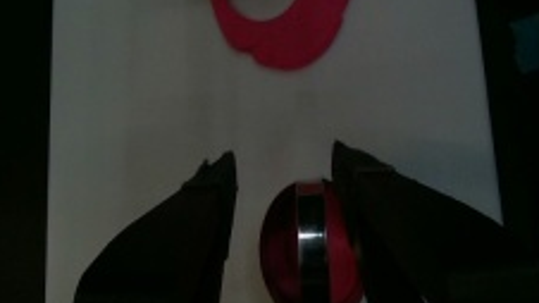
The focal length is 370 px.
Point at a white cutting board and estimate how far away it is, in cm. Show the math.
Pixel: (146, 84)
Endpoints: (53, 112), (485, 112)
Size in the image = 485 − 53 = 432 px
Physical size ≈ 27.0 cm
Distance from the camera = focal length × physical size ÷ size in the image = 370 × 27.0 ÷ 432 = 23.1 cm
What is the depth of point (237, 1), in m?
0.241
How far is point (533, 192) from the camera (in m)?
0.208
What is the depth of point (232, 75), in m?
0.235
